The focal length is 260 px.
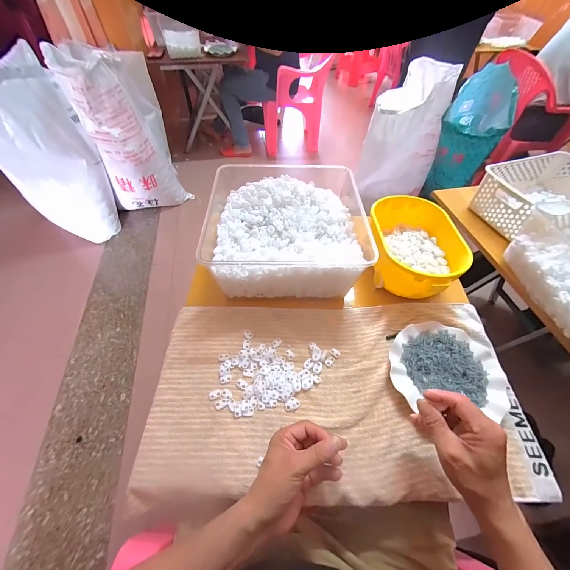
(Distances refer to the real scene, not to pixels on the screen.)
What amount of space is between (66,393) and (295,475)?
97.2 cm

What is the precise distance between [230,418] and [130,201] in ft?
4.78

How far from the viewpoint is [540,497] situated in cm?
36.6

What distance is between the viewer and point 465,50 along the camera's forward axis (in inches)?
59.95

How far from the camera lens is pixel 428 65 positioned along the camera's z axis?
3.577 feet

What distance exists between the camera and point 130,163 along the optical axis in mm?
1261

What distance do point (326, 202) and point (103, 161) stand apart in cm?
131.2

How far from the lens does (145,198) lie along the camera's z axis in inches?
56.06

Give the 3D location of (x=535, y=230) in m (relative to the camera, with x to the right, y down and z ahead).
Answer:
(0.573, -0.124, 0.590)

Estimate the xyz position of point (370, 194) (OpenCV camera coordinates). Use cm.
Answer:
(46.8, -49.7, 141.1)

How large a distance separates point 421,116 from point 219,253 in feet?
3.70

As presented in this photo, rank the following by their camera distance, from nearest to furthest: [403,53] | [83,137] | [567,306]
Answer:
[567,306] < [83,137] < [403,53]

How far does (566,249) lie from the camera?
545 mm

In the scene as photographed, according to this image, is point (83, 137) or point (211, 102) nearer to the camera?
point (83, 137)

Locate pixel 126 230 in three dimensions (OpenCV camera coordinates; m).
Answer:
(-0.883, -0.302, 1.433)

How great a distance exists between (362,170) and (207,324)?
3.863ft

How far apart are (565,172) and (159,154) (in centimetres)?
163.7

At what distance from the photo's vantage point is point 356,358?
467 millimetres

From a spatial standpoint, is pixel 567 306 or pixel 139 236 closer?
pixel 567 306

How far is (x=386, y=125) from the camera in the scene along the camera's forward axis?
1.07 m

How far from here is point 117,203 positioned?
142.0 centimetres

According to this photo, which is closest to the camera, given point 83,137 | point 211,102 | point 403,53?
point 83,137

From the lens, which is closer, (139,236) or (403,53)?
(139,236)
